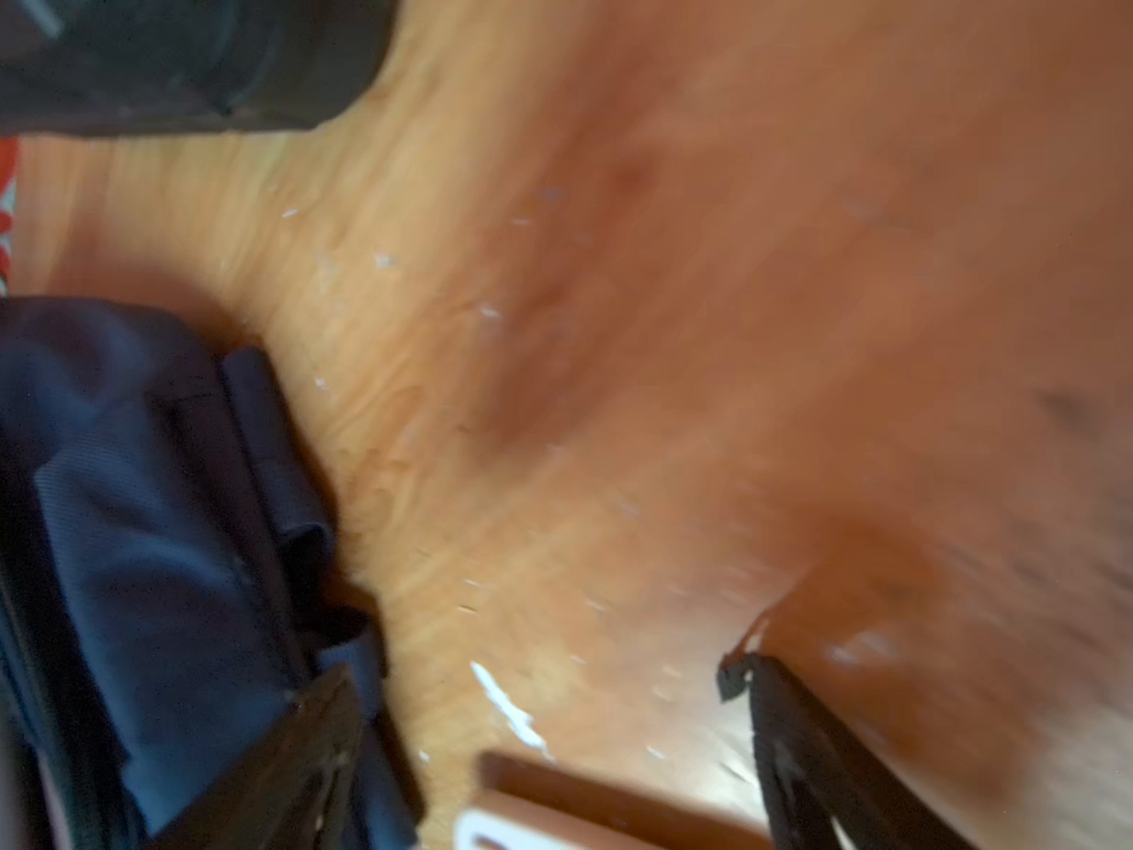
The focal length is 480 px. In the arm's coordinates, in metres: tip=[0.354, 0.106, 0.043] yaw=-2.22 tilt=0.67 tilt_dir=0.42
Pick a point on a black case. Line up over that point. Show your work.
Black case: pixel (44, 66)
Going straight down, the gripper lands at: (611, 615)
Gap right in the picture ≈ -0.108 m
Gap up in the picture ≈ 0.118 m
Picture right, in the arm's axes = (cos(yaw), sin(yaw)) = (cos(-2.22), sin(-2.22)) = (-0.605, -0.797)
Picture up, in the arm's axes = (-sin(yaw), cos(yaw)) = (0.797, -0.605)
Move = gap right * picture right + gap up * picture up = -0.108 * (-0.605, -0.797) + 0.118 * (0.797, -0.605) = (0.159, 0.015) m
New position = tip + move = (0.354, 0.106) + (0.159, 0.015) = (0.513, 0.121) m
Distance to move = sqrt(0.159^2 + 0.015^2) = 0.160 m
Lined up before moving (within 0.02 m)? 0.160 >= 0.02, so no
